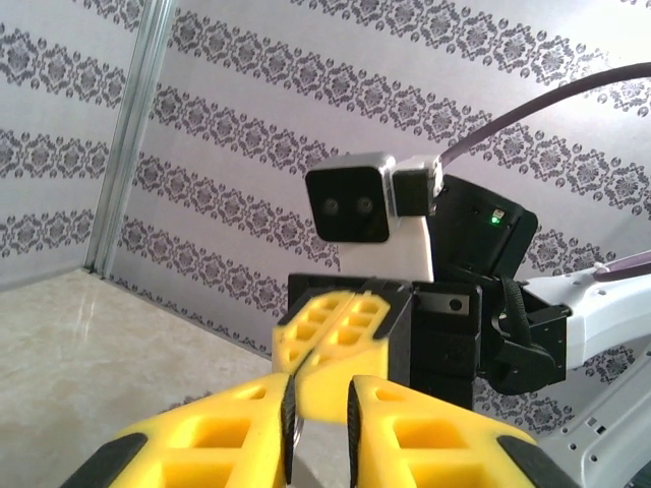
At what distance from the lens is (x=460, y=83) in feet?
2.08

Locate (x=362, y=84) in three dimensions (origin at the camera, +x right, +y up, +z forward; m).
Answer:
(0.073, 0.272, 0.667)

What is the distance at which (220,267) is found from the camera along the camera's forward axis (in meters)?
0.78

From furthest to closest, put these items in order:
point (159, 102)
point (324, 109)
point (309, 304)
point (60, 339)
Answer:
point (159, 102), point (324, 109), point (60, 339), point (309, 304)

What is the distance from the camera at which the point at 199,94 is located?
2.399 ft

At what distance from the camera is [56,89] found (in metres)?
0.60

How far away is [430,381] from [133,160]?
2.471 ft

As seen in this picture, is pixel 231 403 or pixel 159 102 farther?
pixel 159 102

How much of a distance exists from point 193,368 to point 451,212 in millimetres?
476

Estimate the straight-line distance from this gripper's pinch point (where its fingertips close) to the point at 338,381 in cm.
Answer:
4.9

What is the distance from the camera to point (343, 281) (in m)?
0.21

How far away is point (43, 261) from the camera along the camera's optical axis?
705mm

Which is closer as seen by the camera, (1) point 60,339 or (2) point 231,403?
(2) point 231,403

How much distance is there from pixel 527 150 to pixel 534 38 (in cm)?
16.8

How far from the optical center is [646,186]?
0.60 m

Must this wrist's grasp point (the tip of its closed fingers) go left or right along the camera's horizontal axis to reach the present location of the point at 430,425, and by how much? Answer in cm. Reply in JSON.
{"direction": "right", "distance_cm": 1.9}

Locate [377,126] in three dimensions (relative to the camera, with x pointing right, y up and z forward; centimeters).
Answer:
(10.0, 20.3, 67.3)

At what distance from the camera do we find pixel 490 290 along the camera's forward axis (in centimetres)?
27.5

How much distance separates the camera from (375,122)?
0.67 m

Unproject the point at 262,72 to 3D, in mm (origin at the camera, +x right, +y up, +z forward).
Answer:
(-98, 307, 700)

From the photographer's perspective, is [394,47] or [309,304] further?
[394,47]

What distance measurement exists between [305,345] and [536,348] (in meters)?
0.20

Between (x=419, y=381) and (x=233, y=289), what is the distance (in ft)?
2.05

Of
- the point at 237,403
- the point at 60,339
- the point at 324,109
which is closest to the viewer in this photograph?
the point at 237,403

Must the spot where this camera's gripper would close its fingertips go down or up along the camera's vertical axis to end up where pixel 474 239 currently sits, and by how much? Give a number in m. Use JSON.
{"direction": "up", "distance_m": 0.039}

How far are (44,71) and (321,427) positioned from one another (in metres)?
0.65

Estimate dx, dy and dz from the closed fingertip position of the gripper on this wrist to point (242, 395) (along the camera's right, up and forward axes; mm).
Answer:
(-16, 5, -15)
